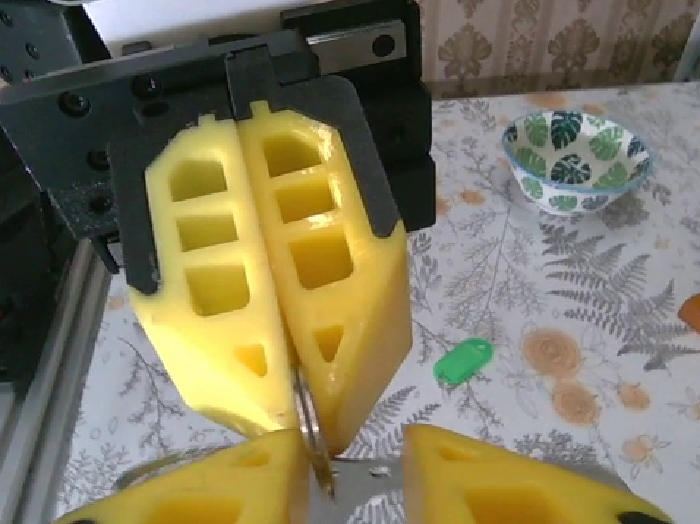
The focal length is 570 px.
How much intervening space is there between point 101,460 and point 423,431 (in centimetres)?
32.4

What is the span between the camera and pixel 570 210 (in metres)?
0.474

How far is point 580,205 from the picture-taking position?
0.464 m

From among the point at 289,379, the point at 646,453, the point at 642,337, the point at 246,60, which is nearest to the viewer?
the point at 289,379

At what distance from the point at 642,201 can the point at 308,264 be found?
0.495 meters

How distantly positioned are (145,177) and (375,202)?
0.045 meters

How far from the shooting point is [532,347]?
0.404 meters

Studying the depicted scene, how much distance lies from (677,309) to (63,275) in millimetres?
474

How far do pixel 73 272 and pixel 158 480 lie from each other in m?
0.438

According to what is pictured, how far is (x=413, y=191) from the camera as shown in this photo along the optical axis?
0.541ft

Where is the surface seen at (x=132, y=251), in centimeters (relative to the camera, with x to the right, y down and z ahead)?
(-4.0, -0.2, 10.4)

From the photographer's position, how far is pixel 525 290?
44.3cm

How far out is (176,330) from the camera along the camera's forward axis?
97 millimetres

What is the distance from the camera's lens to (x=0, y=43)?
212 mm

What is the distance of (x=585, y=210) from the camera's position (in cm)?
47.3

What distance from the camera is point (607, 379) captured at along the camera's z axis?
1.260ft

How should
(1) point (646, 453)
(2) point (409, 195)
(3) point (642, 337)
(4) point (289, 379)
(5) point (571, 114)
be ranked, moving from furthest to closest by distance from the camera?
(5) point (571, 114)
(3) point (642, 337)
(1) point (646, 453)
(2) point (409, 195)
(4) point (289, 379)

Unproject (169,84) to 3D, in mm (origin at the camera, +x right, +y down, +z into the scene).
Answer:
(-41, -40, 127)

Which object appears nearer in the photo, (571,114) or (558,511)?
(558,511)

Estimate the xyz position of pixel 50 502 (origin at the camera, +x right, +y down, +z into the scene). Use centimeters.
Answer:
(-17.6, 14.2, 33.9)

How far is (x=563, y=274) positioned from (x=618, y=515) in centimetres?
41.4

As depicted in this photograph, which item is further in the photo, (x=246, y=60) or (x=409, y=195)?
(x=409, y=195)

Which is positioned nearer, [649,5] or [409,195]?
[409,195]
